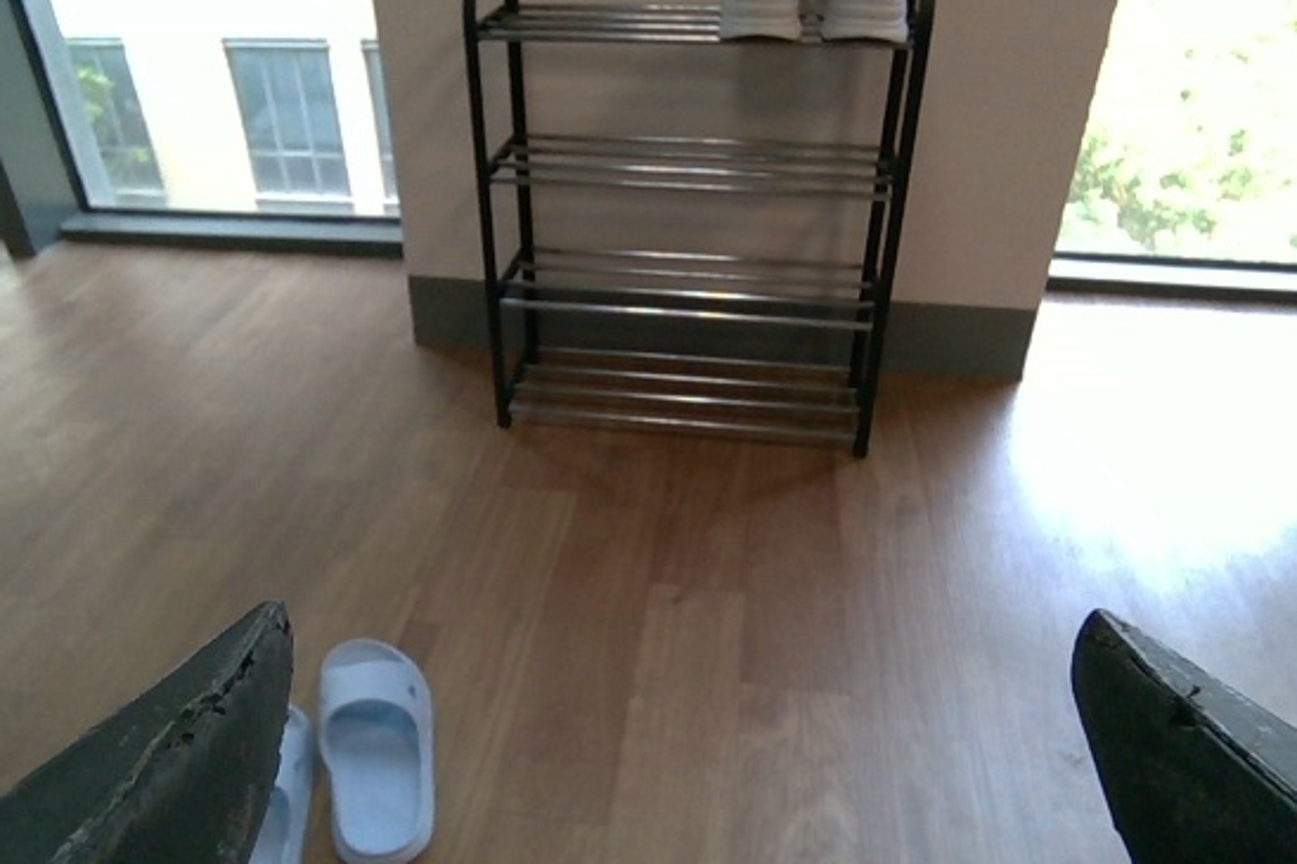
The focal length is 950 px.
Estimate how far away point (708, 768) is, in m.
0.736
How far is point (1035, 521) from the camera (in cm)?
99.4
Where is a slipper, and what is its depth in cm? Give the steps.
Pixel: (377, 701)
Edges: (323, 756), (432, 753)
Span in the image = sqrt((432 - 323)**2 + (756 - 753)**2) = 109 px
Actual span ~ 8.3 cm
Depth = focal length * actual span / span in the image = 950 * 8.3 / 109 = 72.3 cm
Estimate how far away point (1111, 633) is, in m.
0.094
